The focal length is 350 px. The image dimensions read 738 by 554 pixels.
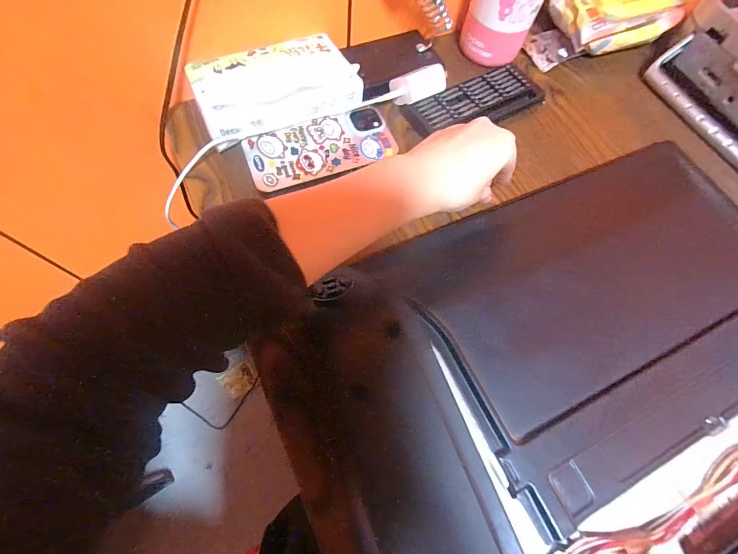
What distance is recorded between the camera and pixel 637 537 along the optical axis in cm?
20.3

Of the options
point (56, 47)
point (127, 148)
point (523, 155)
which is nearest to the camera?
point (523, 155)

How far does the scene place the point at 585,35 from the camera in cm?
39.5

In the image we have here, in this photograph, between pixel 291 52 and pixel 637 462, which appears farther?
pixel 291 52

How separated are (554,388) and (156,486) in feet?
2.98

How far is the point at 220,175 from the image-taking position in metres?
0.33

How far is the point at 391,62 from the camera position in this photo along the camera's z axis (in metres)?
0.40

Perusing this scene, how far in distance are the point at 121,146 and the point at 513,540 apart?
2.802 feet

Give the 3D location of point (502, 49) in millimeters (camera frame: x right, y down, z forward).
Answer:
(153, -259, 396)

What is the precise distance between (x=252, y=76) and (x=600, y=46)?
0.40m

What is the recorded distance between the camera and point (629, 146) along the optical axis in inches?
15.15

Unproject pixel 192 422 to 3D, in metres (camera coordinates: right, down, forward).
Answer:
(-0.419, 0.346, 0.825)

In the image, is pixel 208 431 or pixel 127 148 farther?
pixel 208 431

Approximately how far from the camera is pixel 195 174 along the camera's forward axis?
320mm

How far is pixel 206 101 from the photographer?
304 mm

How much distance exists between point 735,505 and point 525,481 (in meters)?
0.14

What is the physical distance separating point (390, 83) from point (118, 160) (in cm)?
60.7

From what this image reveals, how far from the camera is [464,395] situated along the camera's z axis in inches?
9.17

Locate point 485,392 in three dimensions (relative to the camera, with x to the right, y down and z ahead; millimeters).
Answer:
(79, 78, 236)

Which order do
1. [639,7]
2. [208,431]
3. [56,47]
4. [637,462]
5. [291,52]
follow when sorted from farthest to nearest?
[208,431] → [56,47] → [639,7] → [291,52] → [637,462]

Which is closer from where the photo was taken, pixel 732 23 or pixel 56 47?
pixel 732 23

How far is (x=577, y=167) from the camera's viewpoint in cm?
36.9

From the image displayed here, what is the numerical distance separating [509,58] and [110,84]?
0.67 metres
